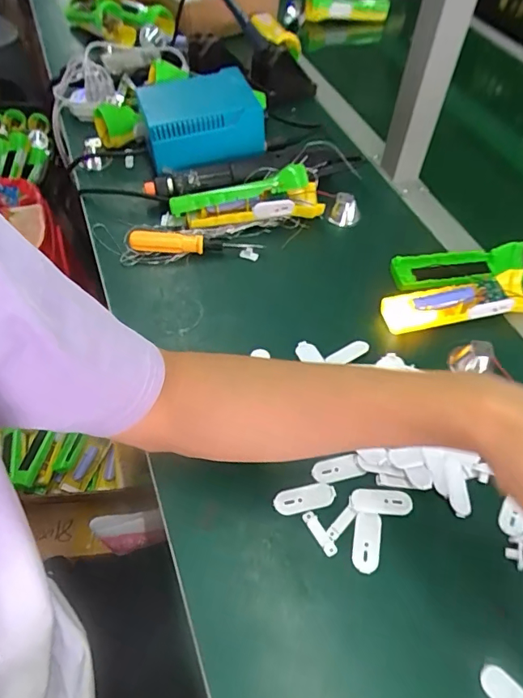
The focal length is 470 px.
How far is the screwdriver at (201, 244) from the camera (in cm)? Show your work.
Edges: (127, 245), (262, 245)
Physical span across the view ≈ 15.2 cm
Apparent span = 262 - 127 = 135 px
Distance = focal length * physical span / apparent span = 470 * 15.2 / 135 = 52.9 cm
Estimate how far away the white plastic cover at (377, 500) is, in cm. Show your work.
Edges: (349, 500), (412, 504)
Physical span across the view ≈ 5.1 cm
Apparent span = sqrt((412 - 349)^2 + (504 - 500)^2) = 63 px
Distance = focal length * physical span / apparent span = 470 * 5.1 / 63 = 38.0 cm
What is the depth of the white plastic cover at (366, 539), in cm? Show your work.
Edges: (369, 513), (364, 574)
Physical span across the view ≈ 4.8 cm
Apparent span = sqrt((369 - 364)^2 + (574 - 513)^2) = 61 px
Distance = focal length * physical span / apparent span = 470 * 4.8 / 61 = 37.0 cm
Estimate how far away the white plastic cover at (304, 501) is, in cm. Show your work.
Edges: (273, 506), (335, 491)
Physical span across the view ≈ 5.2 cm
Apparent span = sqrt((335 - 273)^2 + (506 - 491)^2) = 64 px
Distance = focal length * physical span / apparent span = 470 * 5.2 / 64 = 38.2 cm
